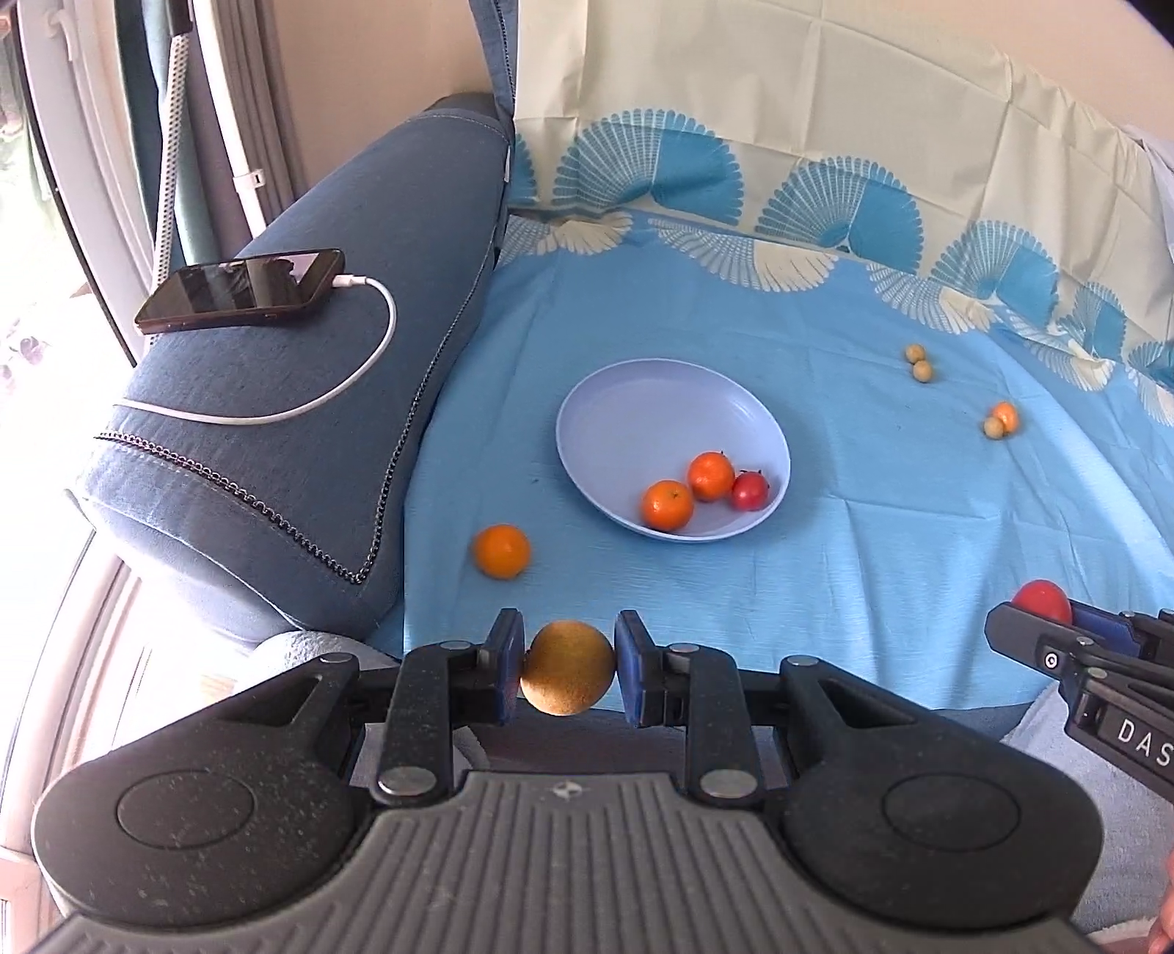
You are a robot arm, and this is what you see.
**Question:** From this photo, how wide is the pale lavender shallow plastic bowl?
**Answer:** 0.196 meters

**Question:** Depth reading at the pale lavender shallow plastic bowl?
**Answer:** 0.464 meters

**Question:** How far is the blue cloth seen at column 907, row 525 from me, looking through this camera?
**Answer:** 0.422 meters

